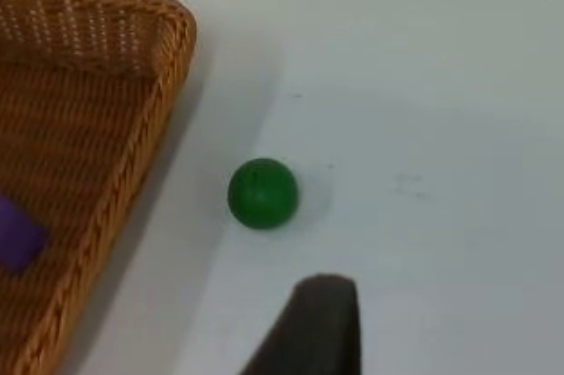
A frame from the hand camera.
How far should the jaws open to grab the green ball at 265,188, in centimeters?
4.3

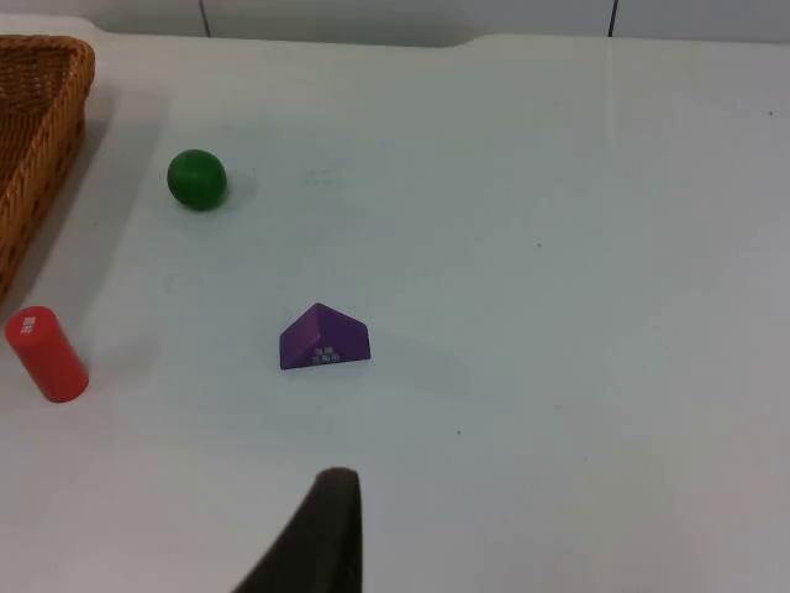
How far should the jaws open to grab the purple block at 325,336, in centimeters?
3.9

